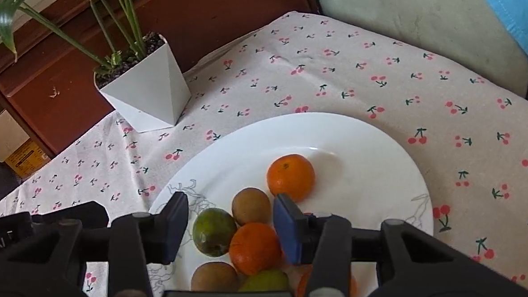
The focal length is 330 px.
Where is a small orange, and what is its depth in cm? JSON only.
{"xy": [290, 175], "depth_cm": 21.1}
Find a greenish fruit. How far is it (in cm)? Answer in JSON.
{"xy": [213, 230], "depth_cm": 20.2}
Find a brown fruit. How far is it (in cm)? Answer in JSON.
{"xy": [215, 276], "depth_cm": 18.0}
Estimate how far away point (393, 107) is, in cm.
24.6
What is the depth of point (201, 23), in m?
0.426
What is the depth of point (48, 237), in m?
0.077
